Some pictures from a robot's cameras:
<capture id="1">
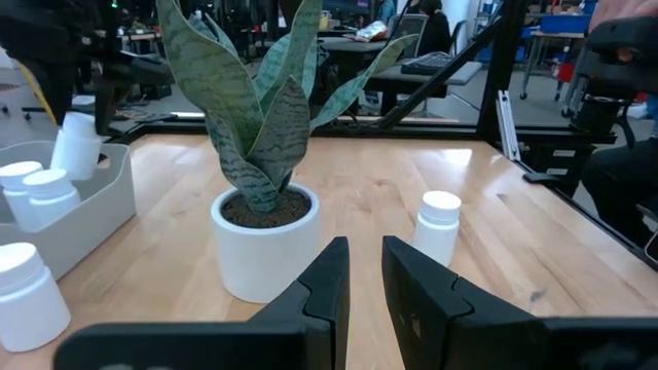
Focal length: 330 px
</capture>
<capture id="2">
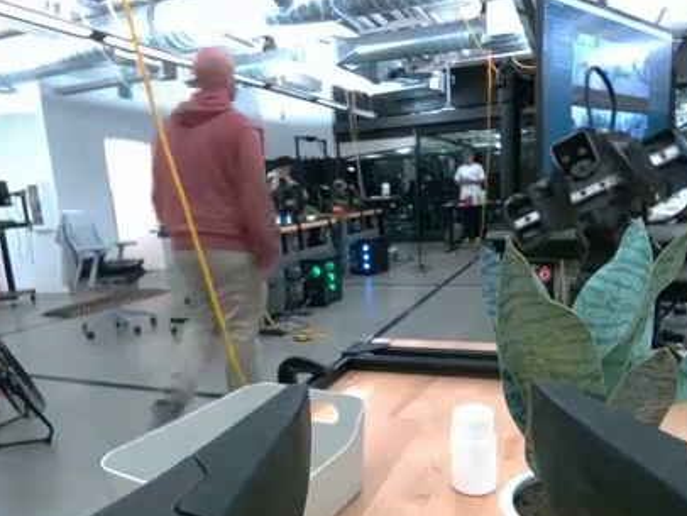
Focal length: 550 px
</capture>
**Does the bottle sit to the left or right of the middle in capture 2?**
Right.

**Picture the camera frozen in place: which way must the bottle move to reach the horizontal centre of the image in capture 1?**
Right.

